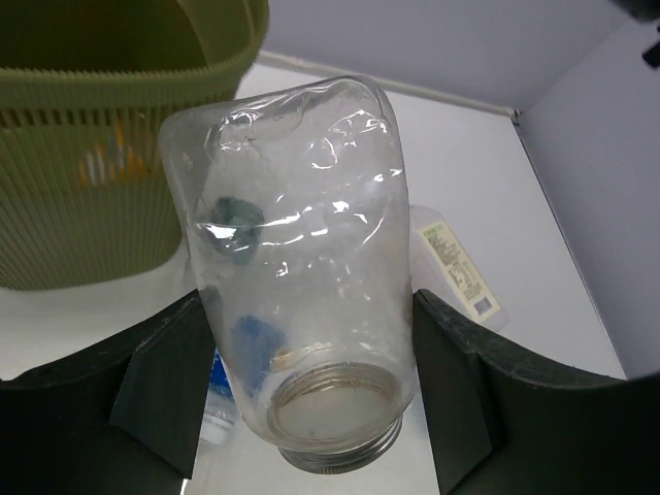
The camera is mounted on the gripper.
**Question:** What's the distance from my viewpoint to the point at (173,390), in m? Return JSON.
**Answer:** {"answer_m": 0.10}

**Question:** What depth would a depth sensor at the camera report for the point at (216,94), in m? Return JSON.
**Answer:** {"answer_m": 0.23}

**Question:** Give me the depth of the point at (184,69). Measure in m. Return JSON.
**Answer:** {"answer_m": 0.37}

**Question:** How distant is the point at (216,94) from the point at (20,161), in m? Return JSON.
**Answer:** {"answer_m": 0.12}

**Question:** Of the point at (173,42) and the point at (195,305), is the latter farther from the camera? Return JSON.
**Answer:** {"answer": false}

